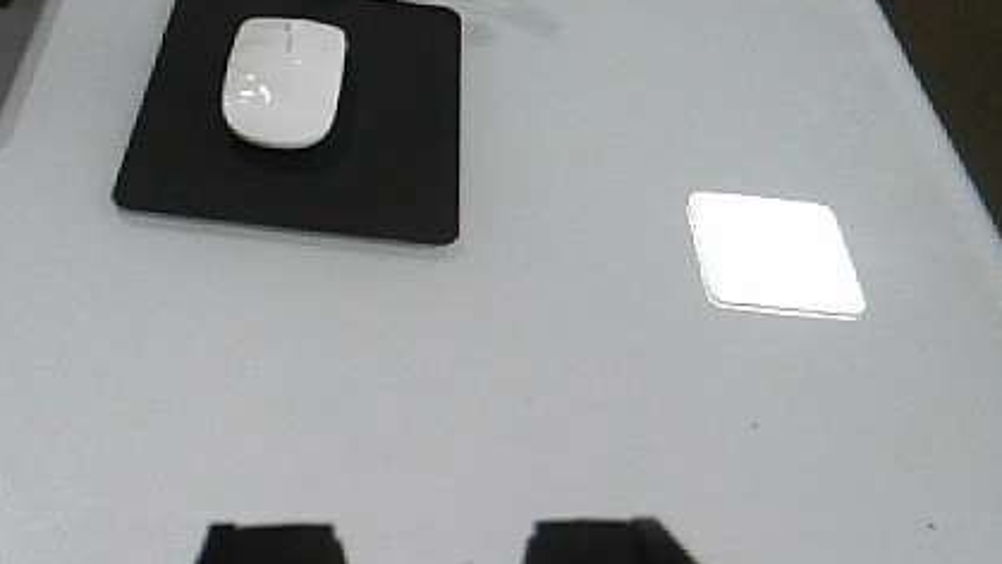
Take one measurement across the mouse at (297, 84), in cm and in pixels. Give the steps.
Physical size ≈ 5.8 cm
Endpoints: (226, 75), (340, 91)
Apparent size = √((340 − 226)² + (91 − 75)²) = 115 px
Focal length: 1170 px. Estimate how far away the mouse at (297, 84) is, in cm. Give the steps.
Distance = focal length × physical size / apparent size = 1170 × 5.8 / 115 = 59.0 cm
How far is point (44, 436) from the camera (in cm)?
45.2
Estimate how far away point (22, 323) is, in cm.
49.0
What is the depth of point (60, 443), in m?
0.451
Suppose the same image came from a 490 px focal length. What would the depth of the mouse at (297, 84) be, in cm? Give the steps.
Distance = focal length × physical size / apparent size = 490 × 5.8 / 115 = 24.7 cm
